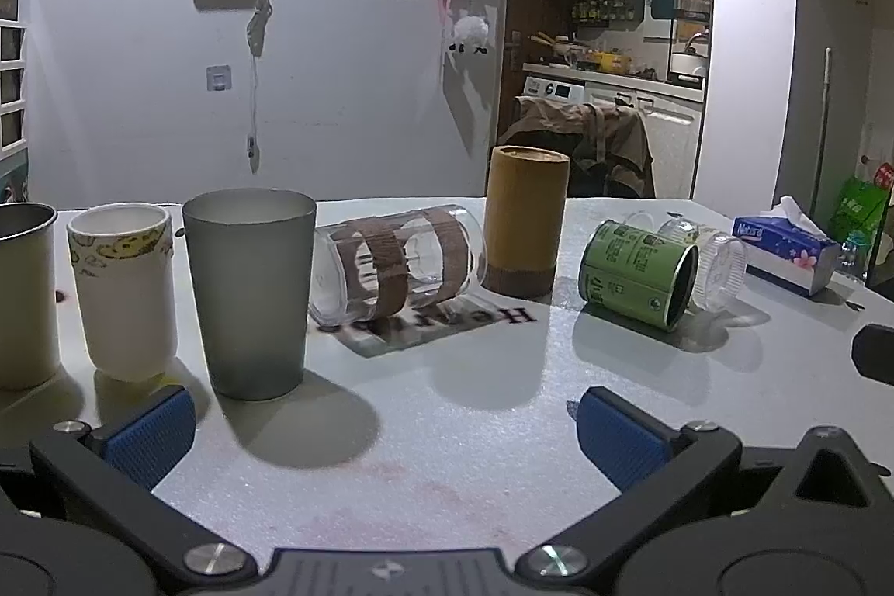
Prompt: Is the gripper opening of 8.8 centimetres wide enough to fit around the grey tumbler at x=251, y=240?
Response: yes

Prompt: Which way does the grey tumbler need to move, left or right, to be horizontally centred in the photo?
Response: right

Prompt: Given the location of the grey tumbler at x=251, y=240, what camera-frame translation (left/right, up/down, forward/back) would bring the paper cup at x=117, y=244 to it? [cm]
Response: right 8, up 0, forward 0

